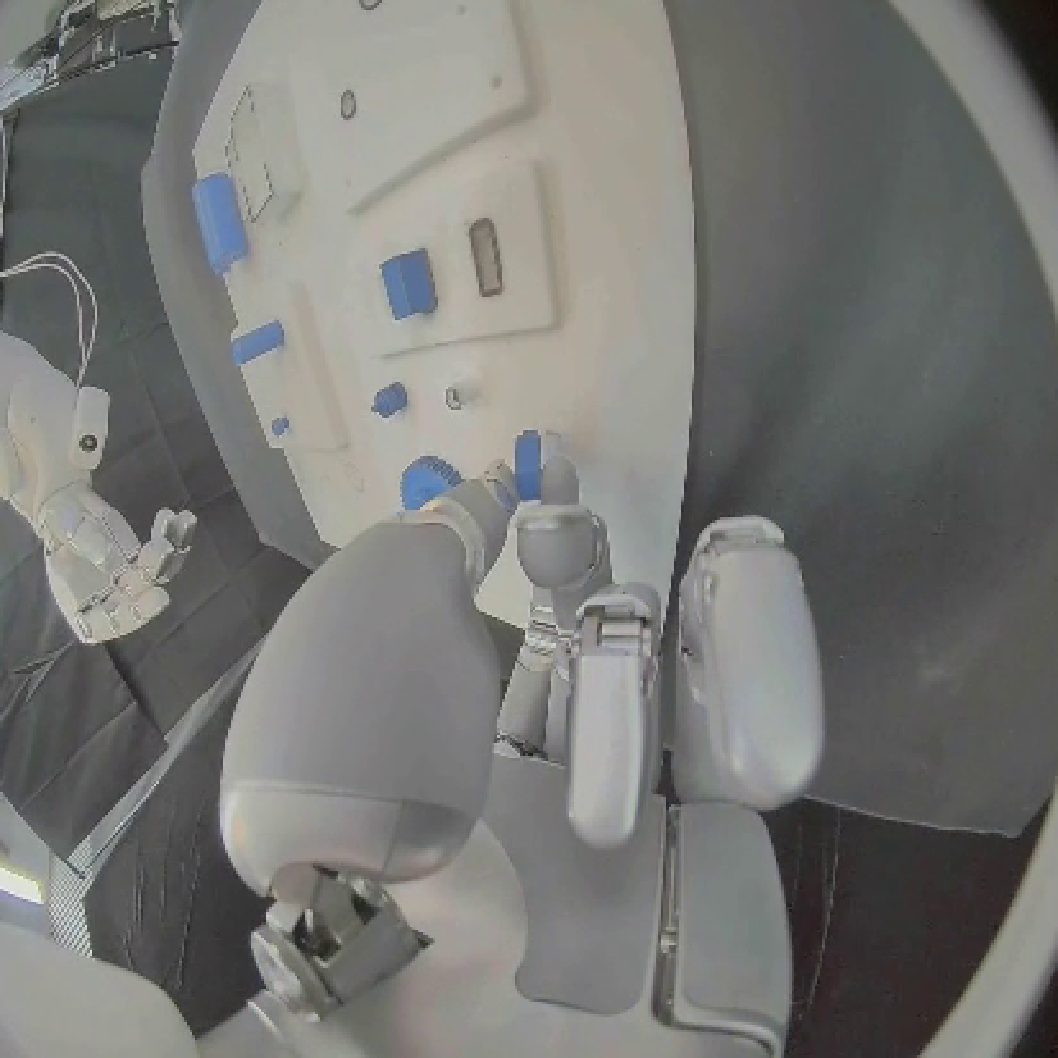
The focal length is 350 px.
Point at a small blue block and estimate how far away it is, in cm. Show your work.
Pixel: (411, 280)
Edge pixels: (402, 253), (417, 313)
Size in pixels = √((417 − 402)² + (313 − 253)²) = 62 px
True size ≈ 2.2 cm
Distance = focal length × true size / size in pixels = 350 × 2.2 / 62 = 12.4 cm
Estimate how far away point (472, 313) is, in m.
0.135
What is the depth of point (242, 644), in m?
1.069
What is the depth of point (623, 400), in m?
0.125
